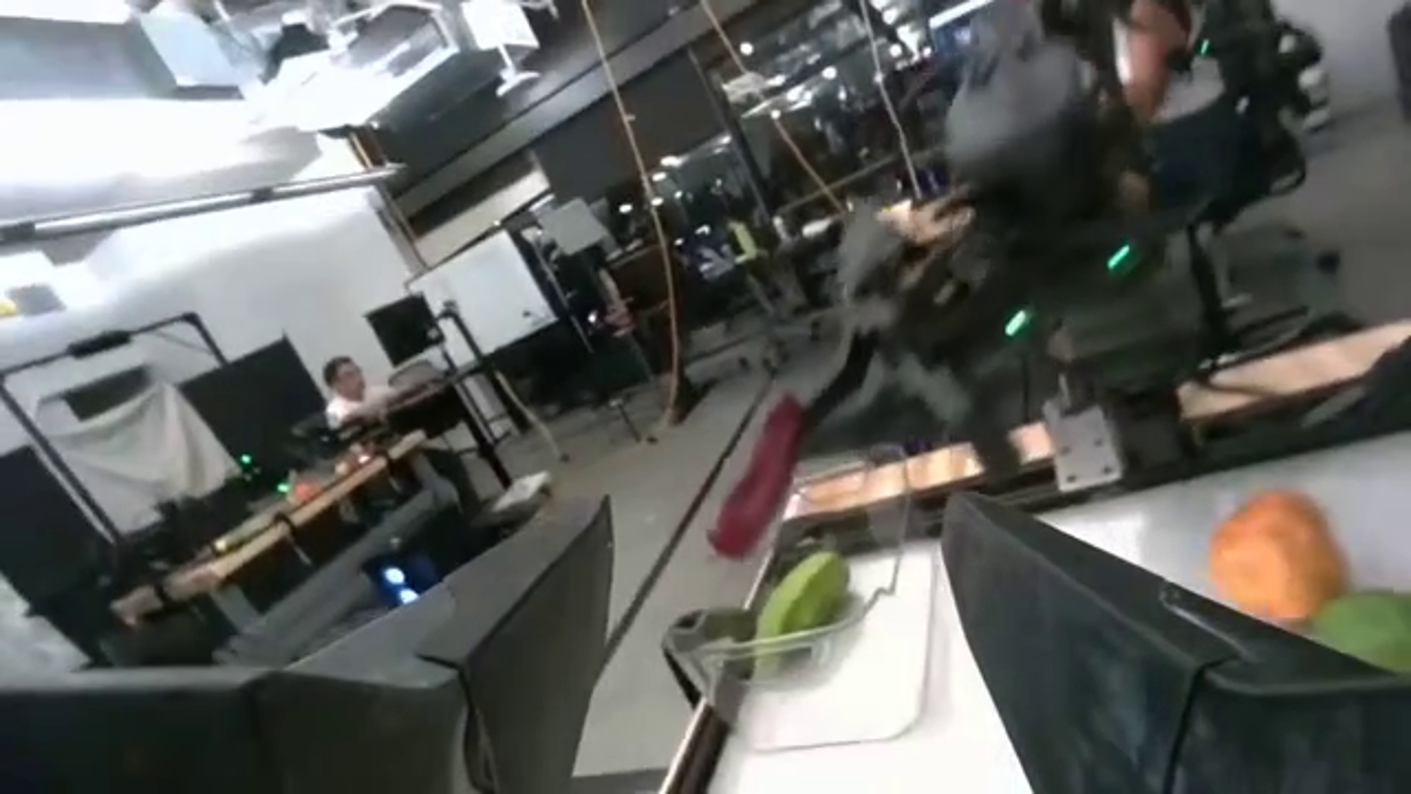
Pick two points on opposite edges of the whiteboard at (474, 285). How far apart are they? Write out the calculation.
Actual span ≈ 65.7 cm
Edges: (457, 254), (506, 343)
Span in the image = √((506 − 457)² + (343 − 254)²) = 102 px
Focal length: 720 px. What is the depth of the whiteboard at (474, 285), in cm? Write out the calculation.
Distance from the camera = focal length × actual span / span in the image = 720 × 65.7 / 102 = 463.8 cm
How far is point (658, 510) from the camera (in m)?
3.49
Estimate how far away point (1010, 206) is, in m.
0.34
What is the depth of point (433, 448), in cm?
383.9
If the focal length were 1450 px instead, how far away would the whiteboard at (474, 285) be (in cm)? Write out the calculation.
Distance from the camera = focal length × actual span / span in the image = 1450 × 65.7 / 102 = 934.0 cm
